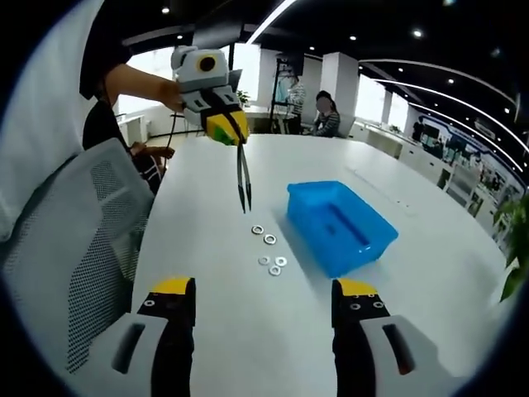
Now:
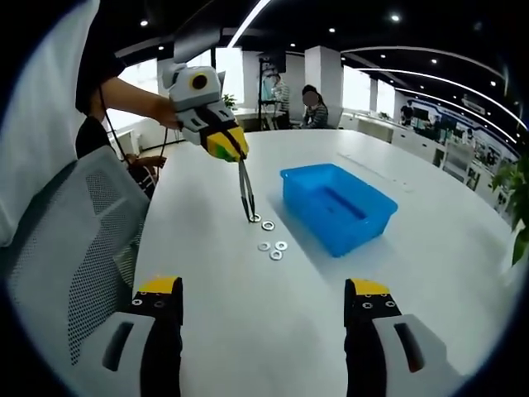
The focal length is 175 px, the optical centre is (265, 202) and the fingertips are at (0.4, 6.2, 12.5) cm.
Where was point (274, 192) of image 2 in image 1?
[278, 205]
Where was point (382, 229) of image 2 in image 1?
[380, 254]
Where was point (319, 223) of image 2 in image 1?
[320, 244]
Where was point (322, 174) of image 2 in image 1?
[328, 191]
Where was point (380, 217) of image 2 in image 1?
[380, 243]
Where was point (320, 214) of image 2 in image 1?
[321, 234]
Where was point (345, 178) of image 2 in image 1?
[350, 197]
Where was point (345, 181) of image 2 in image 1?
[350, 200]
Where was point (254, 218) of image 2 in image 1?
[257, 230]
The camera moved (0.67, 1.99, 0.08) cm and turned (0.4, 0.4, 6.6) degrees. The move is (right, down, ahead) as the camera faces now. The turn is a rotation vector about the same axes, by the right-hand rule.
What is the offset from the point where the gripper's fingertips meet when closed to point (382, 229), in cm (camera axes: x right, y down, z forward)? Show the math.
In image 1: (380, 254)
Lens distortion: too large to triangulate
Estimated depth ≈ 21.3 cm
Right of the camera ≈ 17.2 cm
Down from the camera ≈ 4.0 cm
Offset = (right, down, depth) - fingertips = (17.2, 4.0, 21.3) - (0.4, 6.2, 12.5) = (16.8, -2.2, 8.8) cm
Between the fingers? no
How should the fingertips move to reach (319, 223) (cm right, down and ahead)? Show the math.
In image 1: (320, 244)
Lens distortion: small
Without the rotation = (320, 244) rotated by (-0.4, -0.4, -6.6) degrees = (323, 239)
Parallax in y = 239 - 223 = 16 px
Pixels from centre = 239 - 202 = 37 px
Depth = (focal length × move down - pixels from centre × move ahead) / parallax = (175 × 1.99 - 37 × 0.08) / 16 = (348.25 - 2.96) / 16 = 345.29 / 16 = 21.6 cm
Right of the camera ≈ 7.0 cm
Down from the camera ≈ 2.8 cm
Offset = (right, down, depth) - fingertips = (7.0, 2.8, 21.6) - (0.4, 6.2, 12.5) = (6.6, -3.4, 9.1) cm
Between the fingers? no
